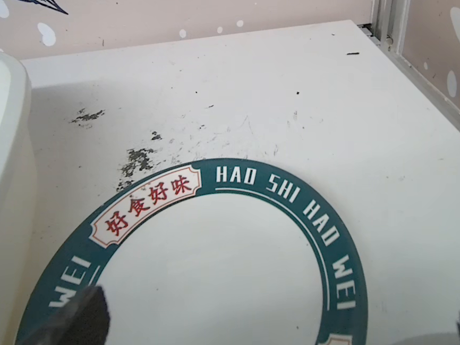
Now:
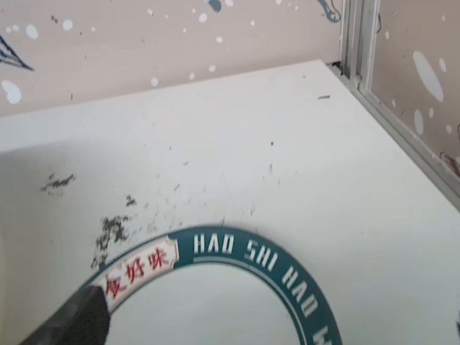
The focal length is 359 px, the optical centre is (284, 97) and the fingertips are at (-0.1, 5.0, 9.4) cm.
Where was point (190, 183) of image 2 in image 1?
[214, 124]
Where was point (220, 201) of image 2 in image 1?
[244, 141]
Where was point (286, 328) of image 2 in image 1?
[305, 255]
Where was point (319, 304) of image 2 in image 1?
[340, 235]
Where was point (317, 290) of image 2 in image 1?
[339, 222]
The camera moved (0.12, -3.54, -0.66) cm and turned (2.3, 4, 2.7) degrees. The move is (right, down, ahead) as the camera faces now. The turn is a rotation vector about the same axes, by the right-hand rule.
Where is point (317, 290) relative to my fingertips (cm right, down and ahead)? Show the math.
Match in image 1: (339, 222)
Lens distortion: small, but non-square pixels can throw off triangulation
Depth by eye ≈ 23.1 cm
Right of the camera ≈ 2.1 cm
Down from the camera ≈ 11.6 cm
Offset = (right, down, depth) - fingertips = (2.1, 11.6, 23.1) - (-0.1, 5.0, 9.4) = (2.2, 6.6, 13.7) cm
If I closed now, would that point be between the fingertips? no
